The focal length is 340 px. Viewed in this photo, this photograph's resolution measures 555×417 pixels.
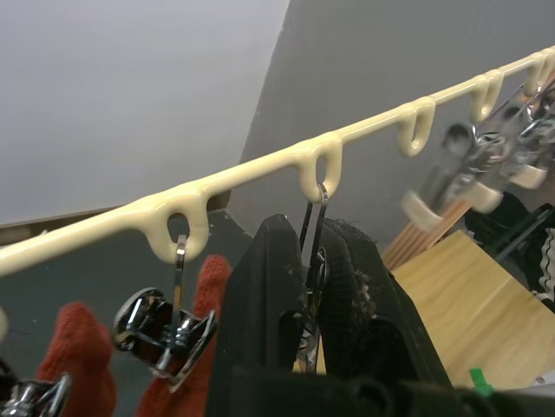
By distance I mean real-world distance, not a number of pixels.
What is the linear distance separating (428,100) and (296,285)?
0.329ft

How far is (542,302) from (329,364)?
1.581ft

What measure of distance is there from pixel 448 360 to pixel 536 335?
0.121 meters

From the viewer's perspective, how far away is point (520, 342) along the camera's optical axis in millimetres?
367

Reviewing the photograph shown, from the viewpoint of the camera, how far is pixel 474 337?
1.205 feet

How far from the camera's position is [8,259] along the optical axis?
2.78 inches

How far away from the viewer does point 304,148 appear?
0.335 feet

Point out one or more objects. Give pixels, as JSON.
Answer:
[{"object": "metal clip", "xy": [310, 287]}]

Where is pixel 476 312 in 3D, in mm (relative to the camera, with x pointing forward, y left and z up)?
(391, -234, -121)

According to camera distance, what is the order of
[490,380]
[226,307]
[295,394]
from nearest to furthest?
[295,394] < [226,307] < [490,380]

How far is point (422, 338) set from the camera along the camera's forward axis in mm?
63

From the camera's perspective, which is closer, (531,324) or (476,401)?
(476,401)

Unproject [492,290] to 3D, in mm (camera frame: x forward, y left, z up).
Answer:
(418, -271, -102)

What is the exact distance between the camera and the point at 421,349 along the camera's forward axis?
0.061 m

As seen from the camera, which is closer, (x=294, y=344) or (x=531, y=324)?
(x=294, y=344)

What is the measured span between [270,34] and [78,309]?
3.082 ft

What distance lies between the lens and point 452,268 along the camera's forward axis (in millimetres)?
436

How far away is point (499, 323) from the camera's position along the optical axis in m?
0.383
